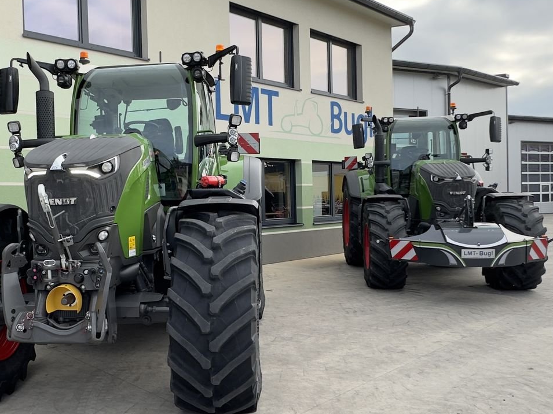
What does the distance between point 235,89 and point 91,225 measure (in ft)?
5.03

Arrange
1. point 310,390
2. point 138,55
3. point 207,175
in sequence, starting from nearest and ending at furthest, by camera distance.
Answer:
point 310,390 < point 207,175 < point 138,55

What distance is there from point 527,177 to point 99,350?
2304 cm

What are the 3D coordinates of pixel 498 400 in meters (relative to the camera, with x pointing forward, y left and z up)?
(3.65, -1.38, -1.23)

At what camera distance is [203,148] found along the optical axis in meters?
4.56

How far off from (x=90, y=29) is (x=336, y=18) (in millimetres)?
6021

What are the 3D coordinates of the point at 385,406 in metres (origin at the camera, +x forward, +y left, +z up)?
(3.51, -0.67, -1.25)

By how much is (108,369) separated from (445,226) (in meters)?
4.59

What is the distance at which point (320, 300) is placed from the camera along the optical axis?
22.6 ft

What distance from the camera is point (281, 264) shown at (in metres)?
10.4

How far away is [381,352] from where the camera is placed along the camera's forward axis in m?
4.67

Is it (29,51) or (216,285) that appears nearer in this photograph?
(216,285)

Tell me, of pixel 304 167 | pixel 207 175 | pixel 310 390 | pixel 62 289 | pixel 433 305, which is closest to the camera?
pixel 62 289

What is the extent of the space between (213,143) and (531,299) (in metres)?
4.59

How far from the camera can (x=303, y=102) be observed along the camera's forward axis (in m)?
11.2

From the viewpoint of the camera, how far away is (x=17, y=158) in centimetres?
374

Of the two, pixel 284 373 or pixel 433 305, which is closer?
pixel 284 373

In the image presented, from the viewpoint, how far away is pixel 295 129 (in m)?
11.0

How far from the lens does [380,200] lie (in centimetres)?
774

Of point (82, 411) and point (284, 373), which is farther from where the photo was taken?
point (284, 373)

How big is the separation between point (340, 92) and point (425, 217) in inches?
207

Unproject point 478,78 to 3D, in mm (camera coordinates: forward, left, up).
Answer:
(19262, -6604, 4269)

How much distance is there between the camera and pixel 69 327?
2.99 m
